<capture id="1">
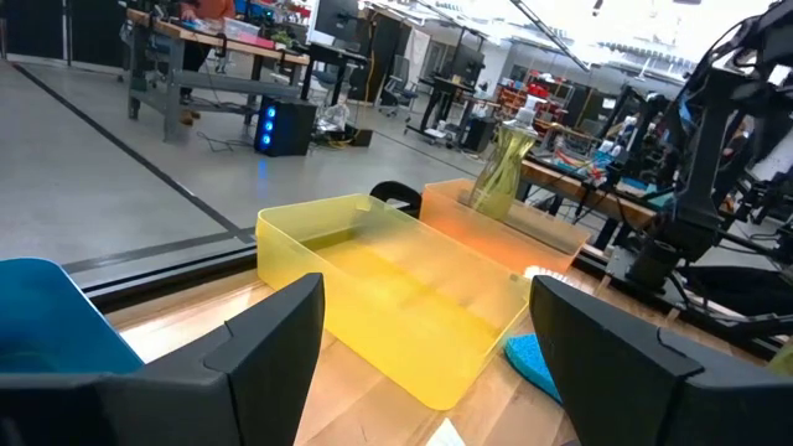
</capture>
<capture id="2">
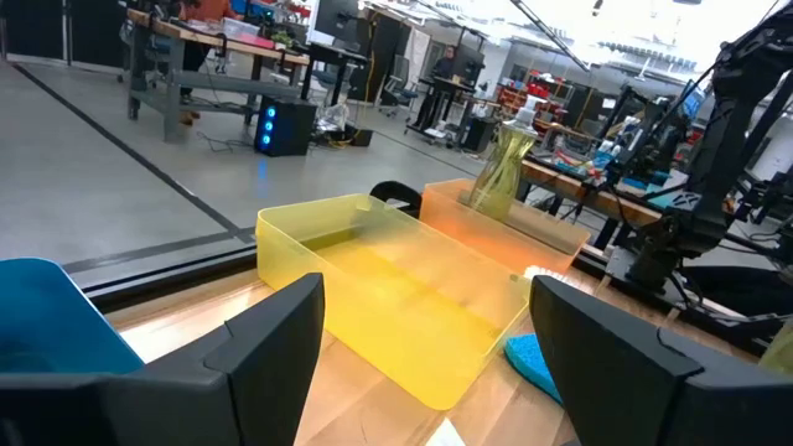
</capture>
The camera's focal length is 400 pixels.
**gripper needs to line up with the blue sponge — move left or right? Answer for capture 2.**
Right

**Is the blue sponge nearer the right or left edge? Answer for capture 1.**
Right

